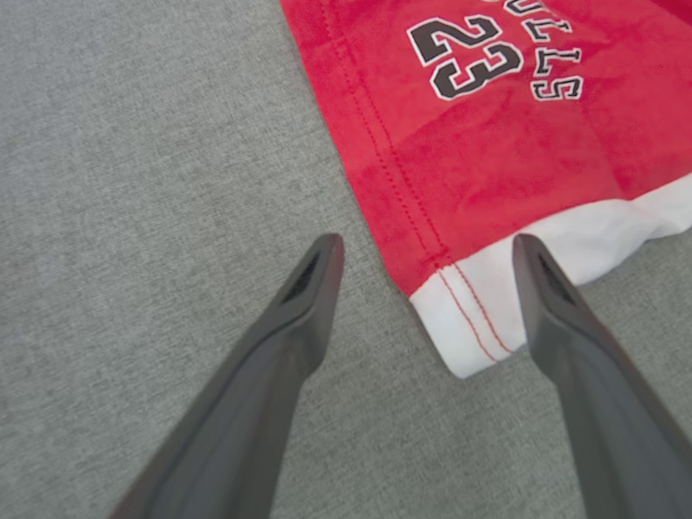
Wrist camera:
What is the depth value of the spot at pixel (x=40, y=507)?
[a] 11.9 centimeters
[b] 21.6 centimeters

a

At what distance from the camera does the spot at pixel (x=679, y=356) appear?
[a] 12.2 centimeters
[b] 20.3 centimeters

a

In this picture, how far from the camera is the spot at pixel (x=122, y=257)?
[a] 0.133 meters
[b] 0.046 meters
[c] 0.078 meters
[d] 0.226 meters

a

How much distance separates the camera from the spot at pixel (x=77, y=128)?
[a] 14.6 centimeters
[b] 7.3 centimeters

a

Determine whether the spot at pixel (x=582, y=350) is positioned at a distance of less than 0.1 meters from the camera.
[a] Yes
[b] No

a

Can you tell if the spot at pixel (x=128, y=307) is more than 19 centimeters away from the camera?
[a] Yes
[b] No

b

